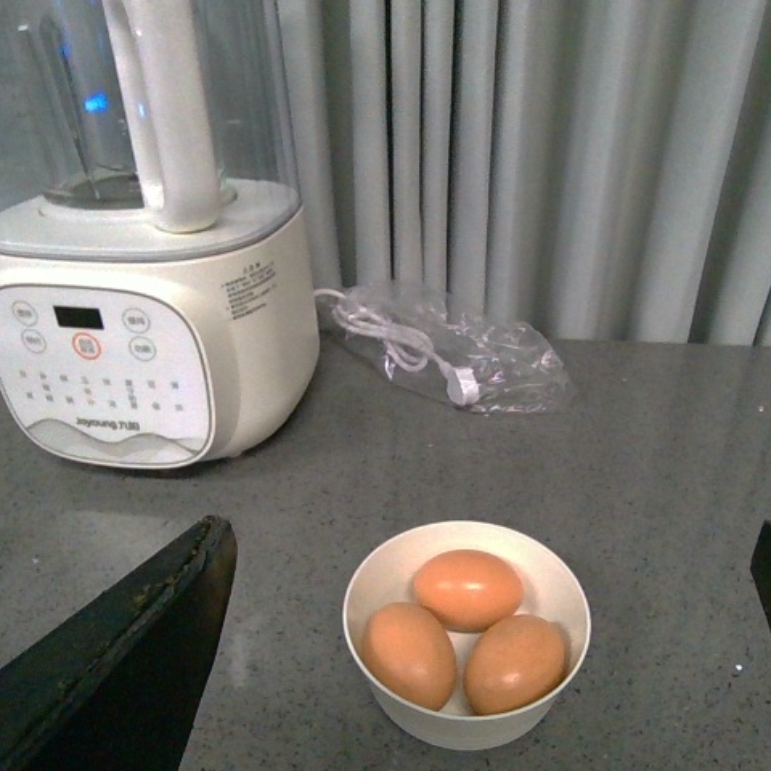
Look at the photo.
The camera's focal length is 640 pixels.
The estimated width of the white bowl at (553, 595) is 12 cm.
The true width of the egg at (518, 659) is 5 cm.
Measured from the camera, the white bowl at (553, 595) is 33 cm away.
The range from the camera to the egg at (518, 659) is 28 cm.
